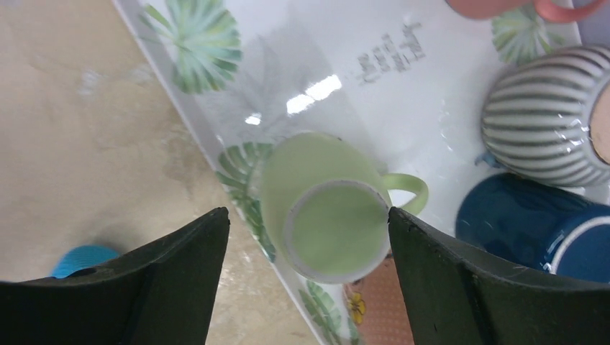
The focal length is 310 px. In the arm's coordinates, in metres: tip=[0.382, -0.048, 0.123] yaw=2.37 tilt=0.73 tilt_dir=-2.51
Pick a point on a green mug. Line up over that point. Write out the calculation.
Green mug: at (324, 197)
Spot straight below the gripper: (305, 229)
Error right in the picture ≈ 0.009 m
Error up in the picture ≈ 0.016 m
Picture right, in the arm's axes = (cos(yaw), sin(yaw)) = (cos(2.37), sin(2.37)) = (-0.717, 0.697)
Picture up, in the arm's axes = (-sin(yaw), cos(yaw)) = (-0.697, -0.717)
Move = error right × picture right + error up × picture up = 0.009 × (-0.717, 0.697) + 0.016 × (-0.697, -0.717) = (-0.018, -0.005) m
Target = tip + move = (0.382, -0.048) + (-0.018, -0.005) = (0.364, -0.053) m
Distance to move = √((-0.018)² + (-0.005)²) = 0.019 m
Lined up already (within 0.02 m)? 0.019 < 0.02, so yes
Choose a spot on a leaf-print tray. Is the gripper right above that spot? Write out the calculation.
Leaf-print tray: at (373, 72)
Spot straight below the gripper: (305, 229)
Error right in the picture ≈ 0.066 m
Error up in the picture ≈ 0.097 m
Picture right, in the arm's axes = (cos(yaw), sin(yaw)) = (cos(2.37), sin(2.37)) = (-0.717, 0.697)
Picture up, in the arm's axes = (-sin(yaw), cos(yaw)) = (-0.697, -0.717)
Move = error right × picture right + error up × picture up = 0.066 × (-0.717, 0.697) + 0.097 × (-0.697, -0.717) = (-0.115, -0.024) m
Target = tip + move = (0.382, -0.048) + (-0.115, -0.024) = (0.267, -0.072) m
Distance to move = √((-0.115)² + (-0.024)²) = 0.117 m
Lined up (within 0.02 m)? 0.117 ≥ 0.02, so no
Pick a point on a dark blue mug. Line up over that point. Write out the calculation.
Dark blue mug: at (526, 221)
Spot straight below the gripper: (305, 229)
Error right in the picture ≈ 0.165 m
Error up in the picture ≈ -0.014 m (measured parallel to the ground, though from here the point appears above the landing spot)
Picture right, in the arm's axes = (cos(yaw), sin(yaw)) = (cos(2.37), sin(2.37)) = (-0.717, 0.697)
Picture up, in the arm's axes = (-sin(yaw), cos(yaw)) = (-0.697, -0.717)
Move = error right × picture right + error up × picture up = 0.165 × (-0.717, 0.697) + (-0.014) × (-0.697, -0.717) = (-0.109, 0.125) m
Target = tip + move = (0.382, -0.048) + (-0.109, 0.125) = (0.273, 0.077) m
Distance to move = √((-0.109)² + 0.125²) = 0.166 m
Lined up already (within 0.02 m)? 0.166 ≥ 0.02, so no
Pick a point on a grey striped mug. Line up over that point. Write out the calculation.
Grey striped mug: at (545, 123)
Spot straight below the gripper: (305, 229)
Error right in the picture ≈ 0.165 m
Error up in the picture ≈ 0.054 m
Picture right, in the arm's axes = (cos(yaw), sin(yaw)) = (cos(2.37), sin(2.37)) = (-0.717, 0.697)
Picture up, in the arm's axes = (-sin(yaw), cos(yaw)) = (-0.697, -0.717)
Move = error right × picture right + error up × picture up = 0.165 × (-0.717, 0.697) + 0.054 × (-0.697, -0.717) = (-0.156, 0.076) m
Target = tip + move = (0.382, -0.048) + (-0.156, 0.076) = (0.226, 0.028) m
Distance to move = √((-0.156)² + 0.076²) = 0.174 m
Lined up already (within 0.02 m)? 0.174 ≥ 0.02, so no
